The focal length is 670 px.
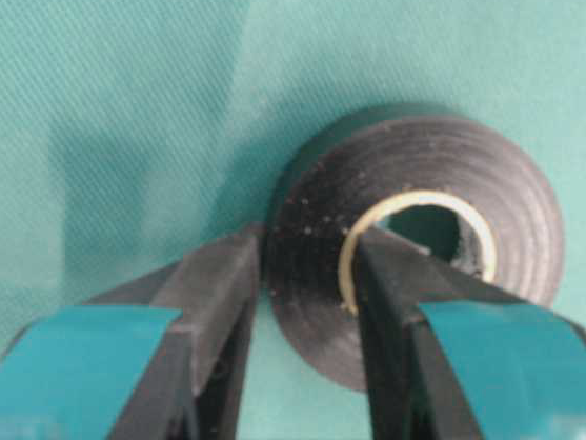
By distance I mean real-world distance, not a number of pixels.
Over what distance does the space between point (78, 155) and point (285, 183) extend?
0.048 m

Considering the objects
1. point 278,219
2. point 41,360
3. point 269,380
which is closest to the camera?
point 41,360

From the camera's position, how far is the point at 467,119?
0.471 feet

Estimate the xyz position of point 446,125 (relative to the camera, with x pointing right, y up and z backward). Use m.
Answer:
(0.033, 0.020, -0.142)

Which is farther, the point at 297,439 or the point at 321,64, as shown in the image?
the point at 297,439

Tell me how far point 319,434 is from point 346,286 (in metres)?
0.061

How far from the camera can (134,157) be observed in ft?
0.515

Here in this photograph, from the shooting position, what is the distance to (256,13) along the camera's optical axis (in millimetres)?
153

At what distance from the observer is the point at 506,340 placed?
0.083 m

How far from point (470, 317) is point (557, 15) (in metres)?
0.108

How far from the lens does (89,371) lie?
78mm

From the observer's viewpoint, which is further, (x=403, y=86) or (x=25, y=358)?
(x=403, y=86)

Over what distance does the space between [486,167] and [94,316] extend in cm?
9.0

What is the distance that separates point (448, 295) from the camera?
107 mm

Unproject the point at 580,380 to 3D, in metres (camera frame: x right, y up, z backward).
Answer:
(0.032, -0.018, -0.074)

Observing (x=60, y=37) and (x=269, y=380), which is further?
(x=269, y=380)

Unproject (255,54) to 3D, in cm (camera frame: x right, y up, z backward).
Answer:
(-0.9, 3.9, -15.6)

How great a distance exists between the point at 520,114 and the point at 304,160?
0.061 m

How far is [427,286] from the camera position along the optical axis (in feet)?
0.364

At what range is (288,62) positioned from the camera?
0.158 metres

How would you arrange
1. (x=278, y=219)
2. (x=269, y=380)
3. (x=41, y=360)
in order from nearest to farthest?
1. (x=41, y=360)
2. (x=278, y=219)
3. (x=269, y=380)

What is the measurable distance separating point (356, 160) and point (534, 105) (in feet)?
0.195

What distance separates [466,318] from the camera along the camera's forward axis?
90 millimetres
